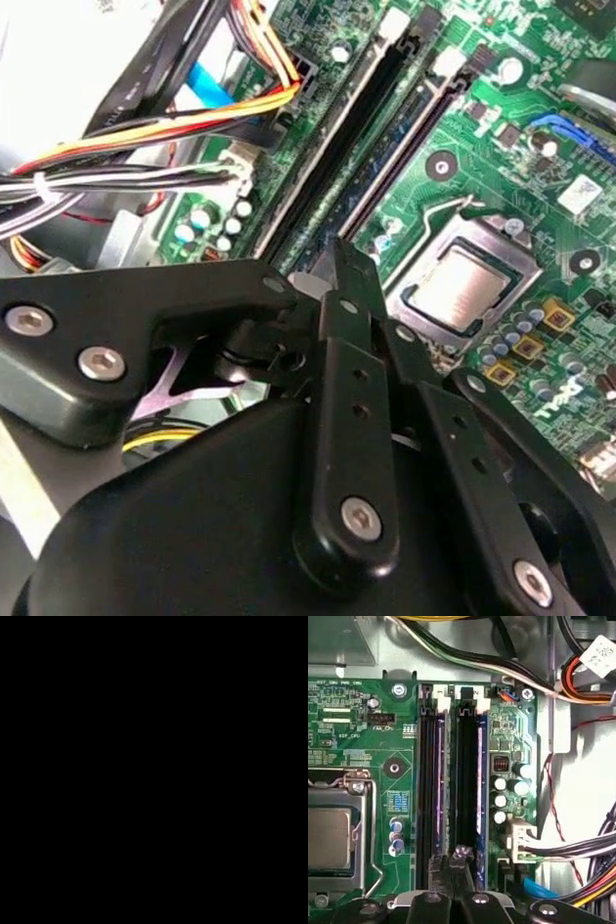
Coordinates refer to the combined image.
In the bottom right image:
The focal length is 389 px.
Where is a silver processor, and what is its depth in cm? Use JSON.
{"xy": [321, 836], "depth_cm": 20.6}
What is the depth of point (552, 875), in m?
0.22
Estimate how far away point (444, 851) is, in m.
0.21
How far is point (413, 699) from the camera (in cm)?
21.8
